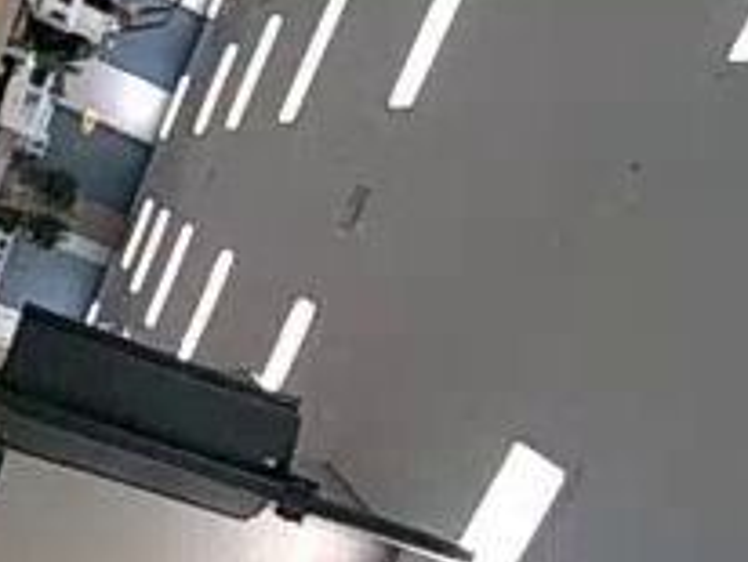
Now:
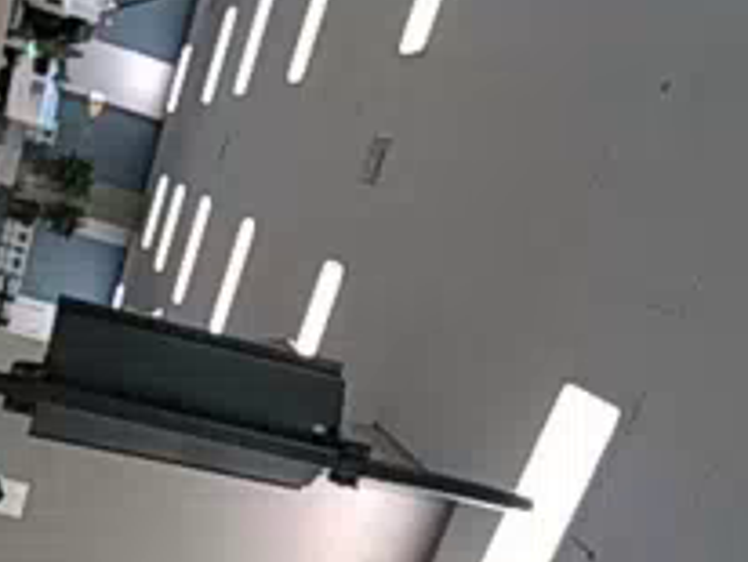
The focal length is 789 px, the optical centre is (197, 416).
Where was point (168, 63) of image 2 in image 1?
[165, 90]
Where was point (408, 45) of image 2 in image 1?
[397, 100]
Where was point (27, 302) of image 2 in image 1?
[0, 310]
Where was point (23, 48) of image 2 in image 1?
[22, 59]
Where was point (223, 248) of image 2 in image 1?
[199, 276]
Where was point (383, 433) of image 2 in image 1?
[334, 473]
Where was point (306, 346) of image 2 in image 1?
[271, 379]
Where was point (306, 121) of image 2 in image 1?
[292, 162]
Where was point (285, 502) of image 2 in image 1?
[231, 533]
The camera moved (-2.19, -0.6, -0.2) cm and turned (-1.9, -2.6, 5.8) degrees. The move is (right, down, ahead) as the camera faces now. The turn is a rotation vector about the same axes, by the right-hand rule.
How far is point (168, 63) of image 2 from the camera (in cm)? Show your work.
Same point in image 1: (165, 90)
Lens distortion: small
With the camera's turn undone = (165, 90) rotated by (1.9, 2.6, -5.8) degrees = (166, 63)
Parallax in x = 166 - 168 = -2 px, too small to triangulate
Estimated depth ≈ 1039.4 cm
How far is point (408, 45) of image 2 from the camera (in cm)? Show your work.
Same point in image 1: (397, 100)
Lens distortion: small
With the camera's turn undone = (397, 100) rotated by (1.9, 2.6, -5.8) degrees = (403, 44)
Parallax in x = 403 - 408 = -5 px, too small to triangulate
Estimated depth ≈ 404.9 cm
